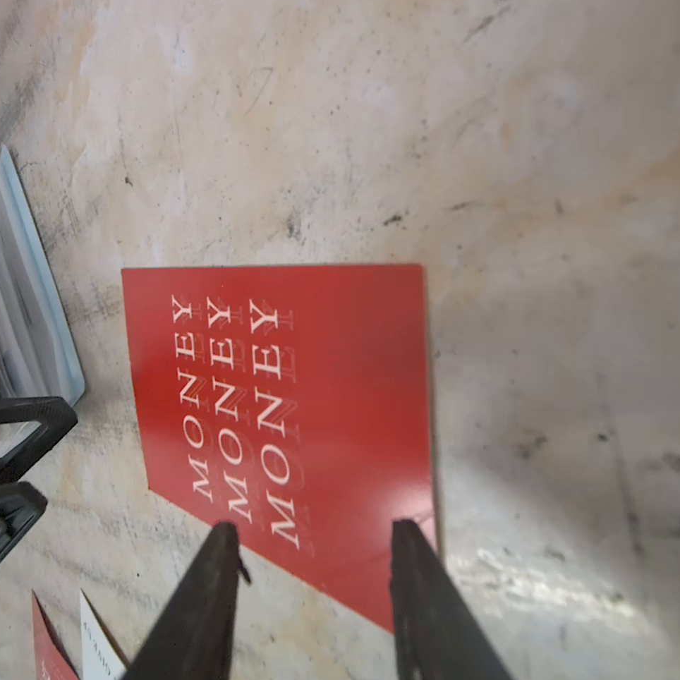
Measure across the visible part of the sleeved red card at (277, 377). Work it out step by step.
Physical size ~ 9.2 cm
Edges: (273, 266), (285, 569)
Size in the image = sqrt((285 - 273)**2 + (569 - 266)**2) = 303 px
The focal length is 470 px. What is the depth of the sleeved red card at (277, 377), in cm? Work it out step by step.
Distance from the camera = focal length * physical size / size in the image = 470 * 9.2 / 303 = 14.3 cm
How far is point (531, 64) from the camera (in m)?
0.09
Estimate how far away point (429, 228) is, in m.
0.10
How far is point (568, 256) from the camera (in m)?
0.09
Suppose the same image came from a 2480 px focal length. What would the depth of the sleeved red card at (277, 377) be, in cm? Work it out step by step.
Distance from the camera = focal length * physical size / size in the image = 2480 * 9.2 / 303 = 75.3 cm
